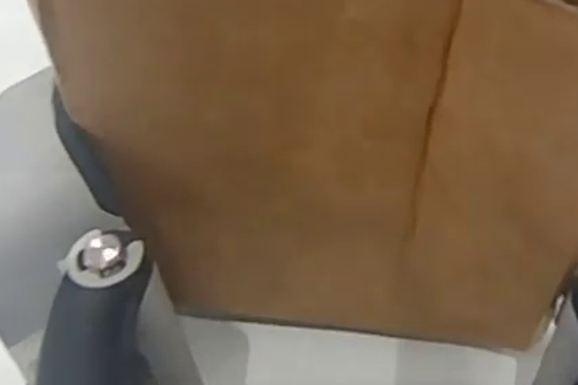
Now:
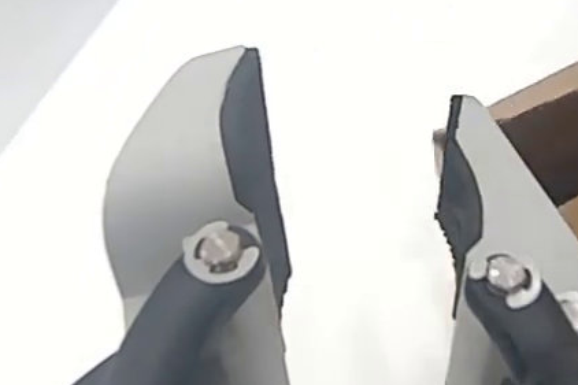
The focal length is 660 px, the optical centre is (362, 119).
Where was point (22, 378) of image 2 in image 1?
out of view
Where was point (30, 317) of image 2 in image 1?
out of view
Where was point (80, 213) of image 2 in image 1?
out of view
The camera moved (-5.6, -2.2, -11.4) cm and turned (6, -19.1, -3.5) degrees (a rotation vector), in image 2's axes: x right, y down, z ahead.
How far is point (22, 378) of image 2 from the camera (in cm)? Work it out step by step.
Same point in image 1: out of view, so can't triangulate
Depth ≈ 27.1 cm
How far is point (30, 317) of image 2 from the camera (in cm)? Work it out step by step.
Same point in image 1: out of view, so can't triangulate
Depth ≈ 29.1 cm
